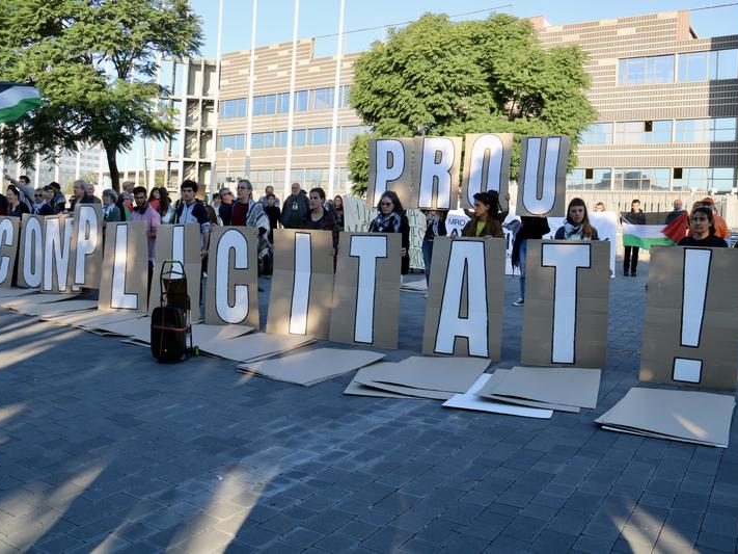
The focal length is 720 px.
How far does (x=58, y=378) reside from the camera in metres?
6.51

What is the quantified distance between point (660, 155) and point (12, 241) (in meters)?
47.0

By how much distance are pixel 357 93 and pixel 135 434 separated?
36246 millimetres

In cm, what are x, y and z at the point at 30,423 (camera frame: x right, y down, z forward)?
(-245, 106, 519)

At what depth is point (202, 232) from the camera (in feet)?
33.1

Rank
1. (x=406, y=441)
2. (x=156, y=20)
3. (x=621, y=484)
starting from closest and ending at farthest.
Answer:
(x=621, y=484)
(x=406, y=441)
(x=156, y=20)

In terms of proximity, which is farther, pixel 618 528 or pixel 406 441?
pixel 406 441

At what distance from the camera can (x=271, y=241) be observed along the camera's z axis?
1452cm

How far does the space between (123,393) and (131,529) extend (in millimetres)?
2740

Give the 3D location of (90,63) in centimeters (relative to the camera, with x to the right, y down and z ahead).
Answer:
(-992, -759, 2565)

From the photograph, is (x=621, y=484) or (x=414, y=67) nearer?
(x=621, y=484)

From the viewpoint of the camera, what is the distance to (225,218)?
45.9 ft

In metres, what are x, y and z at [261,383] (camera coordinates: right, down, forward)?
(-0.99, 0.97, 6.63)

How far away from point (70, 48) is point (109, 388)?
851 inches

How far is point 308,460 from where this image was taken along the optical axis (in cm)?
455

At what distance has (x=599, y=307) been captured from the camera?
7196 mm

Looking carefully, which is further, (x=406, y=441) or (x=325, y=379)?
(x=325, y=379)

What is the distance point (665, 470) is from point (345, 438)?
6.84ft

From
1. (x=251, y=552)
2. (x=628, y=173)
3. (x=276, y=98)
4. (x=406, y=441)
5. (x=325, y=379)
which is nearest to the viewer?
(x=251, y=552)

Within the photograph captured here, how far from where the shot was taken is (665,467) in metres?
4.53

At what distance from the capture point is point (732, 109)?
48.1 meters

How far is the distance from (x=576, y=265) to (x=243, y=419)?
3.77m

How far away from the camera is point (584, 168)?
53.1 metres
